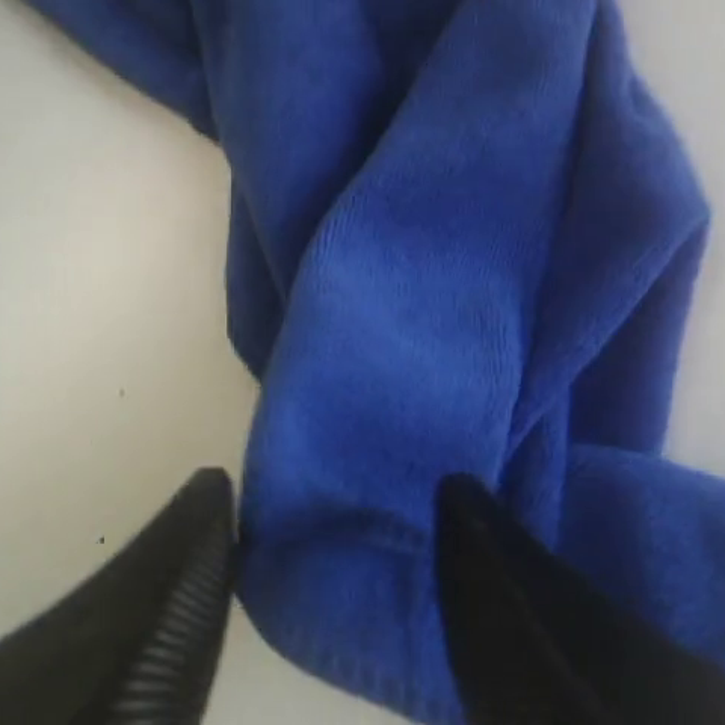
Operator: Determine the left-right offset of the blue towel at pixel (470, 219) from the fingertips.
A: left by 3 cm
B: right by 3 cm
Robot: B: right by 3 cm
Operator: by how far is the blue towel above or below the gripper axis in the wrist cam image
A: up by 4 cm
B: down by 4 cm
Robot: A: up by 4 cm
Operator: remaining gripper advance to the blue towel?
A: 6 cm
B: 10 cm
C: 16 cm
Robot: A: 6 cm
